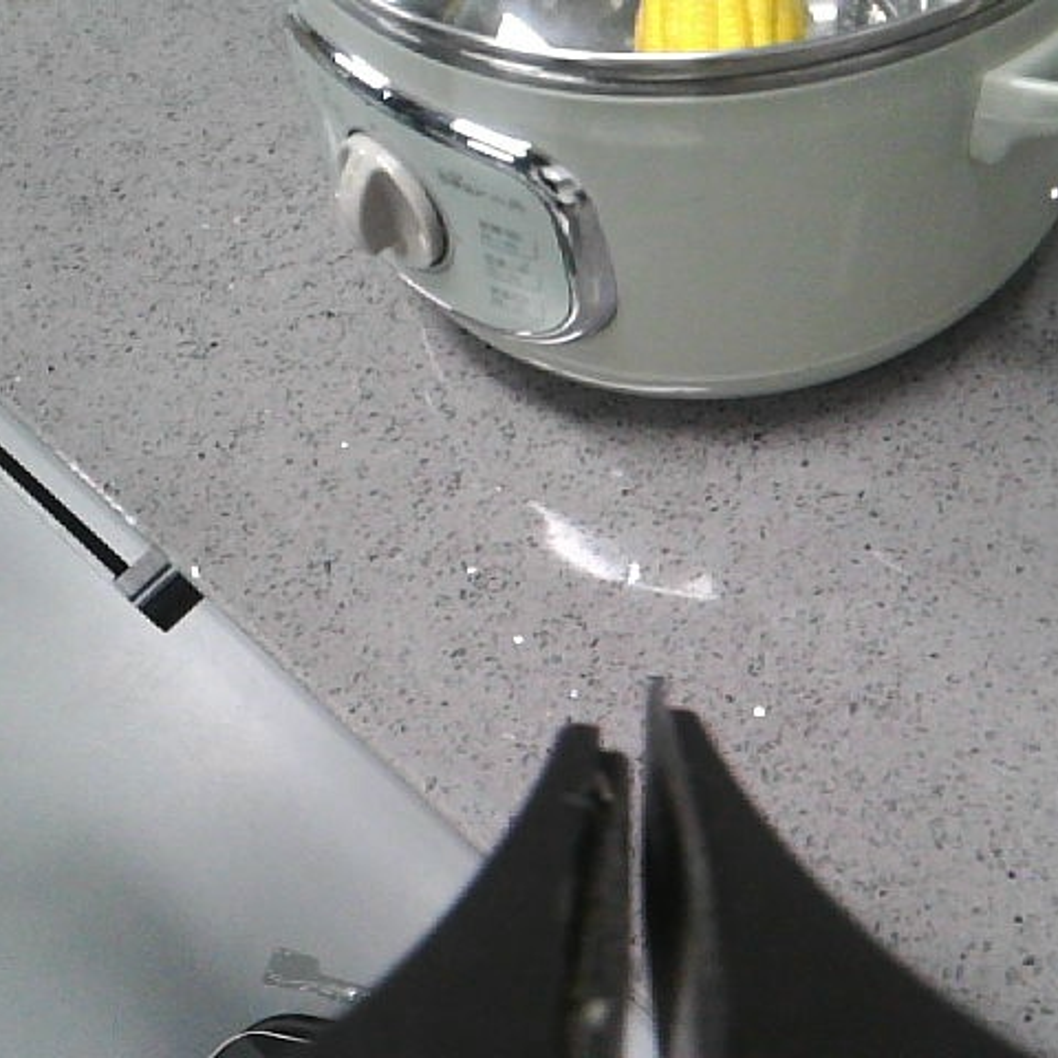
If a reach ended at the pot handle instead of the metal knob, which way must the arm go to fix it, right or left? left
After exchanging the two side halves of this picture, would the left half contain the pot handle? yes
